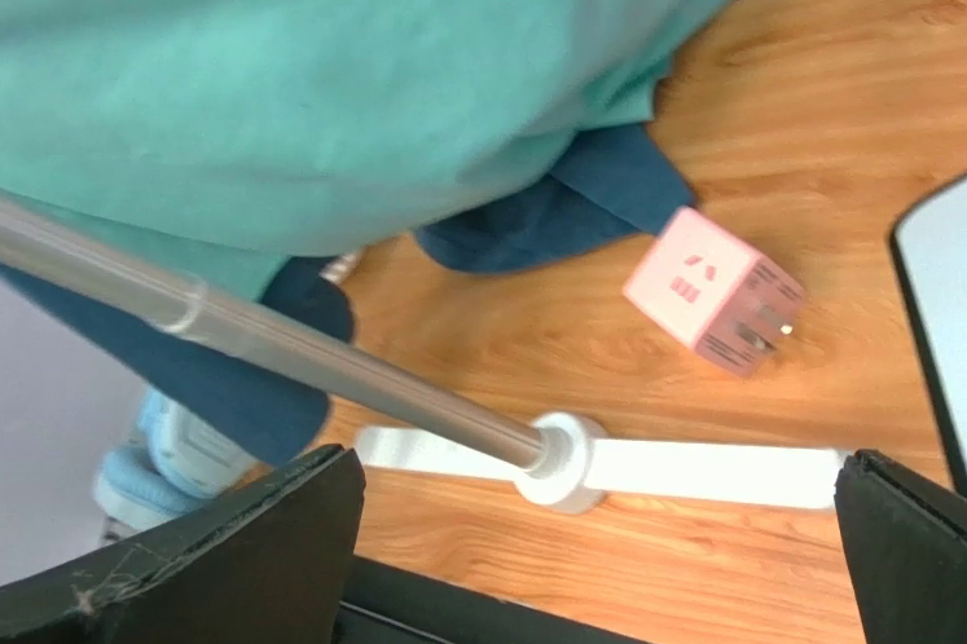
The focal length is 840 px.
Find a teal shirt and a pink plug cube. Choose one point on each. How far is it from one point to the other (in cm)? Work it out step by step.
Teal shirt: at (250, 82), depth ~ 39.8 cm
Pink plug cube: at (711, 289), depth ~ 41.6 cm
Gap in the image plane ~ 24.4 cm
Depth gap = 41.6 - 39.8 = 1.8 cm
Total distance = sqrt(gap in the image plane**2 + depth gap**2) = sqrt(24.4**2 + 1.8**2) = 24.5 cm
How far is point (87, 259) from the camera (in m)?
0.28
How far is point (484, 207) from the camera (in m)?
0.58
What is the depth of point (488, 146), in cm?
45.8
